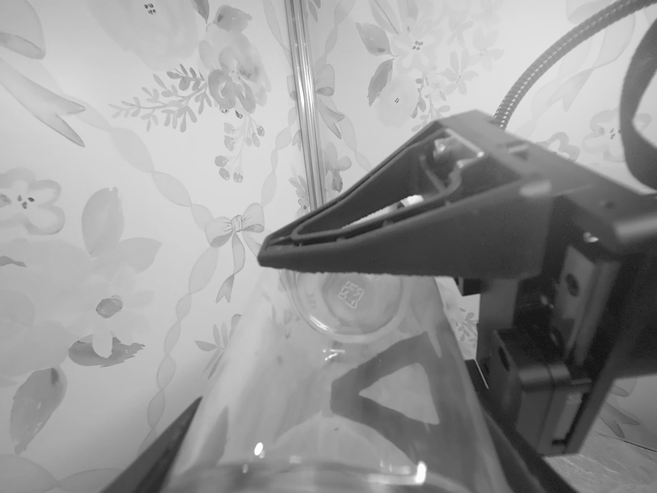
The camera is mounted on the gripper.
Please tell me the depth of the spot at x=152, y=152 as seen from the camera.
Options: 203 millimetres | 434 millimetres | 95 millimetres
434 millimetres
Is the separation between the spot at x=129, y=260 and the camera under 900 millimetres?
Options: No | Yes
Yes
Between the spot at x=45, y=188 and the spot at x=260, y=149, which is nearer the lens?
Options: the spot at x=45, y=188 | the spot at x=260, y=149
the spot at x=45, y=188
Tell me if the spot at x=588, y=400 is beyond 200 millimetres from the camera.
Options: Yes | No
No
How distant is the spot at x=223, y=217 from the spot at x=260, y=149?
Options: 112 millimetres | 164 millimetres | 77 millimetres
164 millimetres
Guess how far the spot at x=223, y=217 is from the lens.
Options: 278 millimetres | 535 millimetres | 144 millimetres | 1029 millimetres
535 millimetres
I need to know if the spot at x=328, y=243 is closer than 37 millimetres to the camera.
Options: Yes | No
No
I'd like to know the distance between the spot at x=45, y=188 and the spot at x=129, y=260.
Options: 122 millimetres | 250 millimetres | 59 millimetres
122 millimetres
